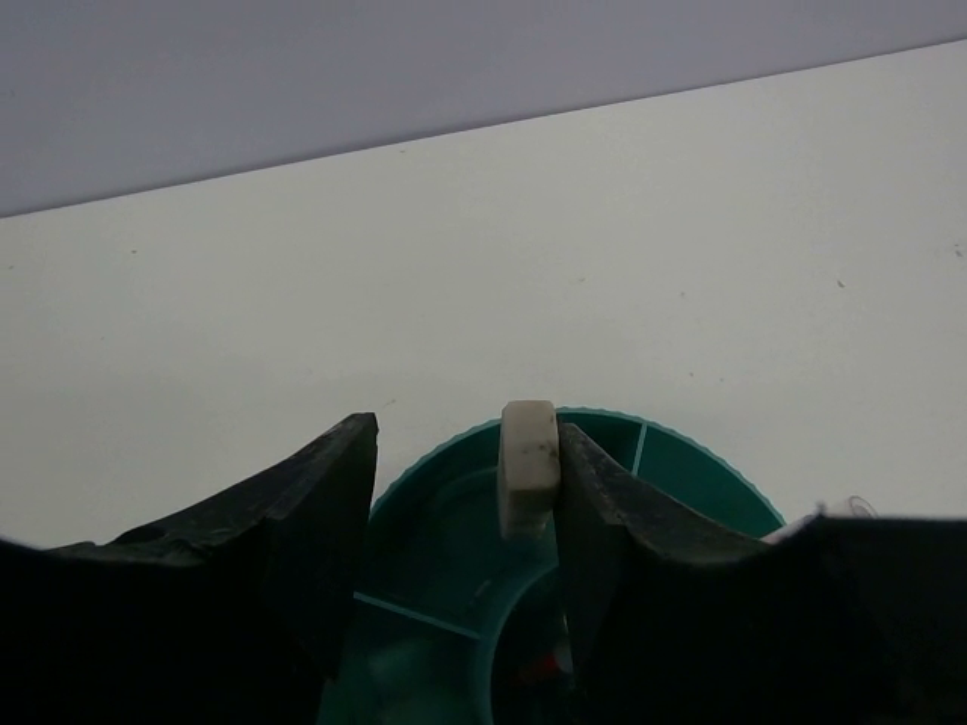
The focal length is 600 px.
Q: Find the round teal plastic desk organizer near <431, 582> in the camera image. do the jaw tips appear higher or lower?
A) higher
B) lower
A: A
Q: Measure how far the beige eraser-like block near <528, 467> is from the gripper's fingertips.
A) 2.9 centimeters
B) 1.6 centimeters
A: A
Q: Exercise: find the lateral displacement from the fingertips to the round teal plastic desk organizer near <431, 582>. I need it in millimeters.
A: 11 millimeters left
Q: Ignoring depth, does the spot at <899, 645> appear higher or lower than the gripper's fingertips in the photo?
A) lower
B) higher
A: A
